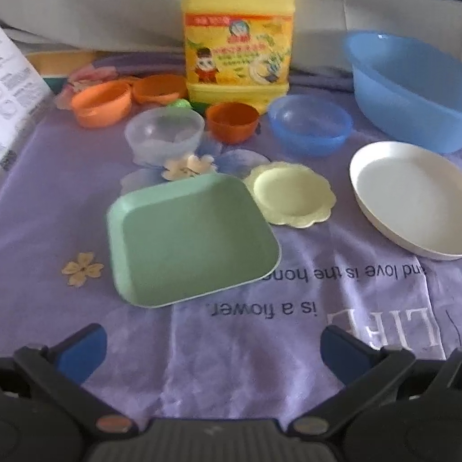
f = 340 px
> Please compute the straight-line distance between the yellow scalloped dish at (x=292, y=194) and the large white round plate at (x=420, y=200).
Approx. 15.9 centimetres.
> The yellow scalloped dish and the blue bowl: which one is nearer to the camera?
The yellow scalloped dish.
> What depth does the camera see the large white round plate at (x=420, y=200) at?
Approx. 33.3 centimetres.
> How far away does the yellow detergent jug sit from the point where this was shot?
Approx. 36.7 centimetres.
> 6 centimetres wide hole, the green square plate at (x=193, y=239) pass or not
No.
